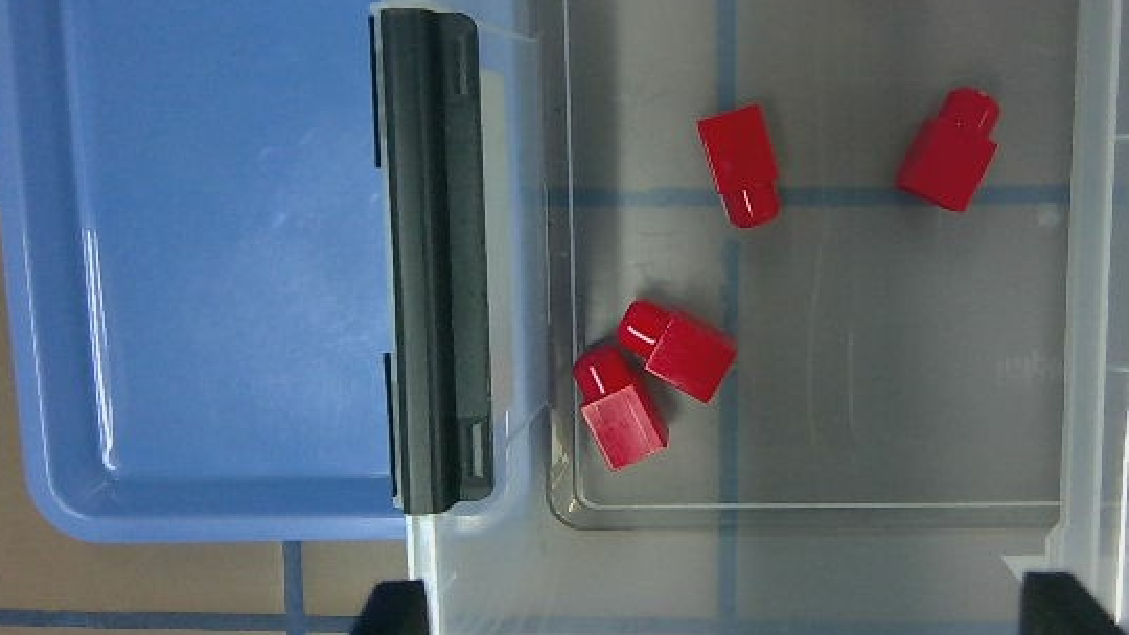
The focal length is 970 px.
The estimated width of one of the red blocks is 3.2 cm.
The red blocks lie at roughly 46.7 cm from the camera.
The longest measurement of one of the red blocks is around 5.7 cm.
